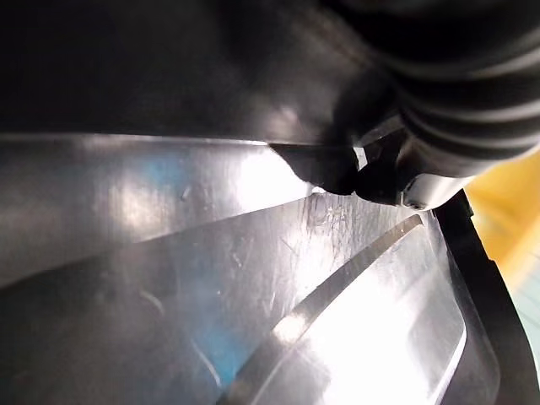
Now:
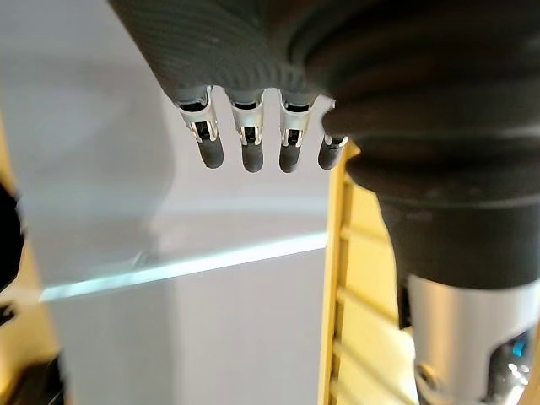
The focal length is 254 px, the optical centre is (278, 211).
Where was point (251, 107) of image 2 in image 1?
moved
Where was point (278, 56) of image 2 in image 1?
moved
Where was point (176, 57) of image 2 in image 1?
moved
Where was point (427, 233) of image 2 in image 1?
on the gripper
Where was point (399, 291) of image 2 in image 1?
on the gripper
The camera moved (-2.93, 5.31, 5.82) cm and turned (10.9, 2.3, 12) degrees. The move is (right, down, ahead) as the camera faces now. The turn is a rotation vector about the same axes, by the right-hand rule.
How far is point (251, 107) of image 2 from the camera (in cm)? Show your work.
In image 1: it moved, so can't triangulate
Depth by eye ≈ 14.0 cm
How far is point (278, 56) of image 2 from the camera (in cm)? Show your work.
In image 1: it moved, so can't triangulate
Depth by eye ≈ 7.2 cm
